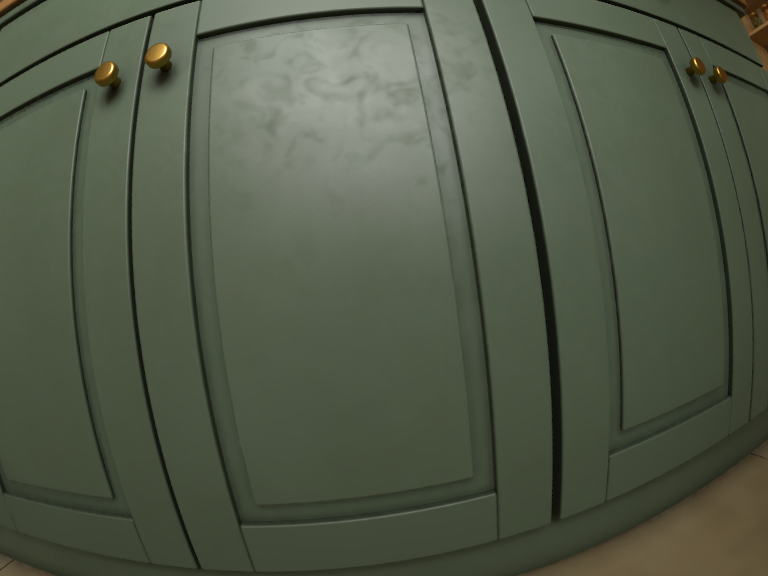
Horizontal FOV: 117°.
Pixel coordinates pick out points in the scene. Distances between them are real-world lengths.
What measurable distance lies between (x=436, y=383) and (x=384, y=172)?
7.22 inches

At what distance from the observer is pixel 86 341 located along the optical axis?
28.6 cm

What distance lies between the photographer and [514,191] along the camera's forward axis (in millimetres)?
316

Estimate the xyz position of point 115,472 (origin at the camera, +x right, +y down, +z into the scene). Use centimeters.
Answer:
(-27.3, 18.8, 28.2)

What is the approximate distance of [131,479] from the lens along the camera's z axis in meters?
0.275

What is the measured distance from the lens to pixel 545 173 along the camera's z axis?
12.57 inches

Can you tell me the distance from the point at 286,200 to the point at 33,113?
14.68 inches

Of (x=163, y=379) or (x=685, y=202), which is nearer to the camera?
(x=163, y=379)

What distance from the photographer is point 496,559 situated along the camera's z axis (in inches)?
12.71

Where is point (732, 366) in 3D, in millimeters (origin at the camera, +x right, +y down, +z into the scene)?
(462, 104, 338)

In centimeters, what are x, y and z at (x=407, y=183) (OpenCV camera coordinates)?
(2.0, -8.9, 31.1)

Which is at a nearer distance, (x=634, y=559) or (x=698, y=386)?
(x=634, y=559)

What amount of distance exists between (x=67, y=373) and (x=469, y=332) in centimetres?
39.5

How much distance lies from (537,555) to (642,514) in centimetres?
15.9

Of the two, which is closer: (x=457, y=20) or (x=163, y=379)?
(x=163, y=379)

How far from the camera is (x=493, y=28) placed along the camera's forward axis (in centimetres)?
32.4

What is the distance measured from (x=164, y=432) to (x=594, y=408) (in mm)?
404

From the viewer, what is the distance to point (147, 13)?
0.298 metres

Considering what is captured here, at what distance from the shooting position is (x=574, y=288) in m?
0.317

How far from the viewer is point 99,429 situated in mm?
282

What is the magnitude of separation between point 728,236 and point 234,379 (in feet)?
1.953

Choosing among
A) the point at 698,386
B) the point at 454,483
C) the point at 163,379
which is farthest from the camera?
the point at 698,386

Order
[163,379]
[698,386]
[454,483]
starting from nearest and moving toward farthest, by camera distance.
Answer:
[163,379] < [454,483] < [698,386]
